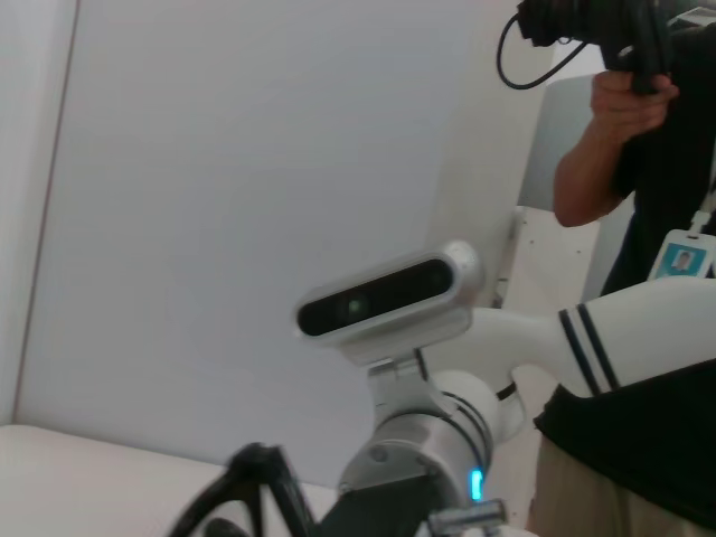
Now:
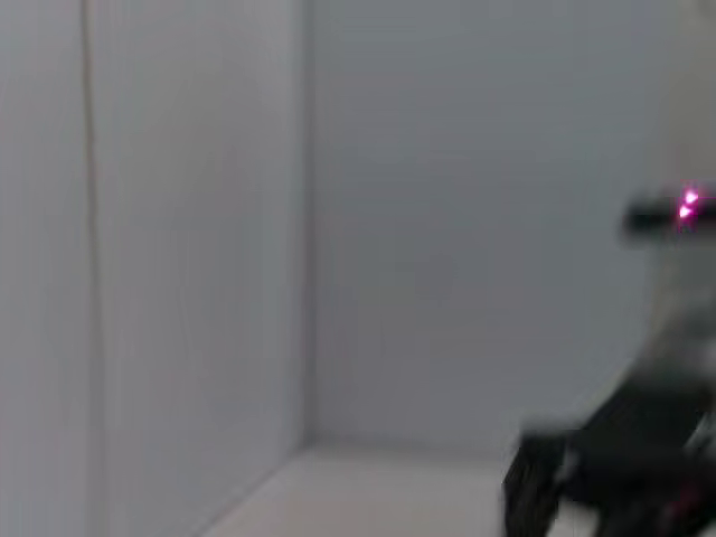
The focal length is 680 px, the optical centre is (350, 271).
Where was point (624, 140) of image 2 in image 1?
[402, 183]
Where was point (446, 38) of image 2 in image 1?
[247, 20]
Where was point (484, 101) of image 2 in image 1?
[274, 102]
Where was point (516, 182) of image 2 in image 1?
[290, 198]
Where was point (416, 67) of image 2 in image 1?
[207, 41]
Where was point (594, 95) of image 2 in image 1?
[384, 130]
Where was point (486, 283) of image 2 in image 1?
[237, 297]
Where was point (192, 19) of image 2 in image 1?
out of view
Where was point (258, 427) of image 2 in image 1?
out of view
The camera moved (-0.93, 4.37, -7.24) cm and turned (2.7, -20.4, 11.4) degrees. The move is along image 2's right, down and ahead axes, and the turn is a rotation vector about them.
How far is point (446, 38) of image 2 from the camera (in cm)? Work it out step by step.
Same point in image 1: (247, 20)
Lens distortion: small
With the camera's turn undone = (247, 20) rotated by (-2.7, 20.4, -11.4) degrees = (446, 57)
Shift in y = 57 − 38 = 19 px
Pixels from centre = 57 − 271 = -214 px
Depth = (focal length × move down − pixels from centre × move ahead) ÷ shift = (680 × 4.37 − (-214) × (-7.24)) ÷ 19 = (2971.6 − 1549.36) ÷ 19 = 1422.24 ÷ 19 = 74.9 cm
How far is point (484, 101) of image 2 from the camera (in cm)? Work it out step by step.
Same point in image 1: (274, 102)
Lens distortion: small
With the camera's turn undone = (274, 102) rotated by (-2.7, 20.4, -11.4) degrees = (488, 127)
Shift in y = 127 − 101 = 26 px
Pixels from centre = 127 − 271 = -144 px
Depth = (focal length × move down − pixels from centre × move ahead) ÷ shift = (680 × 4.37 − (-144) × (-7.24)) ÷ 26 = (2971.6 − 1042.56) ÷ 26 = 1929.04 ÷ 26 = 74.2 cm
